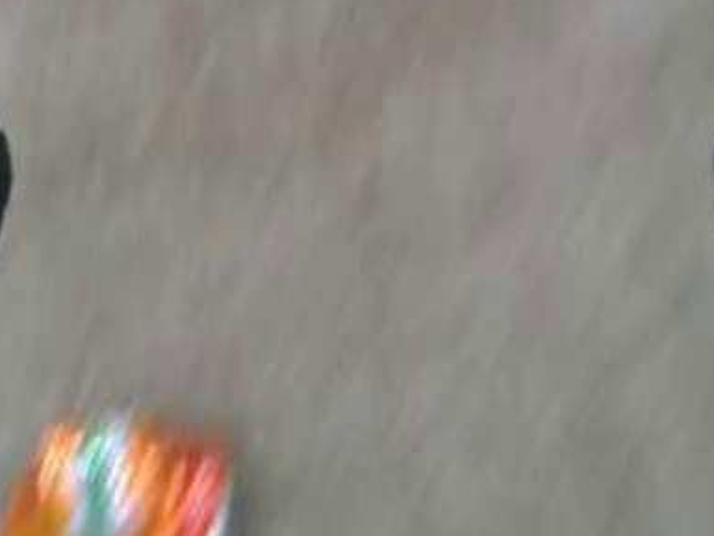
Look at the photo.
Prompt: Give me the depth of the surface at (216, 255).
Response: Roughly 39.2 centimeters

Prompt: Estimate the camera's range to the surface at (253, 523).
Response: Roughly 35.8 centimeters

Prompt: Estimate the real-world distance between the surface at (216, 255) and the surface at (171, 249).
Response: Roughly 2.3 centimeters

